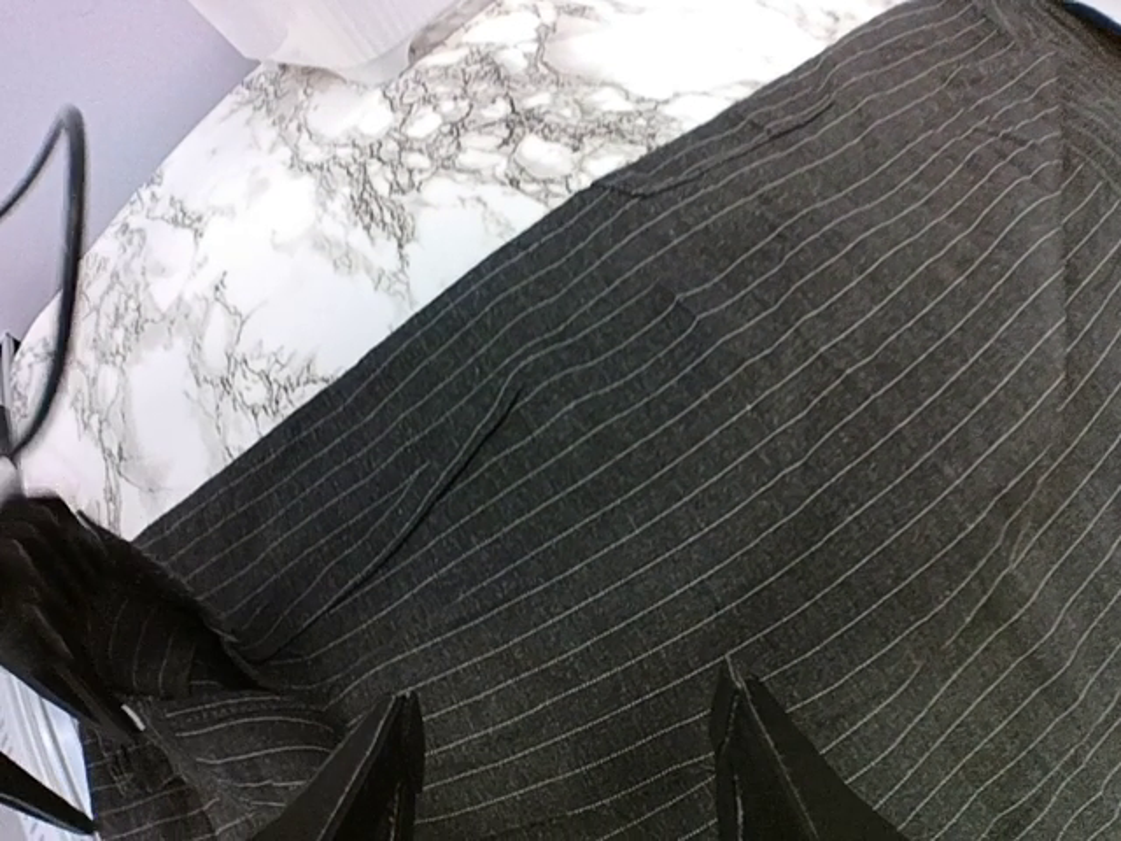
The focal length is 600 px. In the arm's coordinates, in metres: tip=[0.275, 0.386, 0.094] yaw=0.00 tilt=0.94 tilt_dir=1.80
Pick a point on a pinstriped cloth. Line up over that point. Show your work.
Pinstriped cloth: pixel (776, 410)
Spot straight below the gripper: (629, 705)
Offset right in the picture ≈ 0.051 m
Offset up in the picture ≈ 0.081 m
Picture right, in the arm's axes = (cos(yaw), sin(yaw)) = (cos(0.00), sin(0.00)) = (1.000, 0.000)
Picture up, in the arm's axes = (-sin(yaw), cos(yaw)) = (0.000, 1.000)
Move = offset right × picture right + offset up × picture up = 0.051 × (1.000, 0.000) + 0.081 × (0.000, 1.000) = (0.051, 0.081) m
Goal = tip + move = (0.275, 0.386) + (0.051, 0.081) = (0.326, 0.467) m
Distance to move = √(0.051² + 0.081²) = 0.096 m
Lined up before the move (within 0.02 m)? 0.096 ≥ 0.02, so no
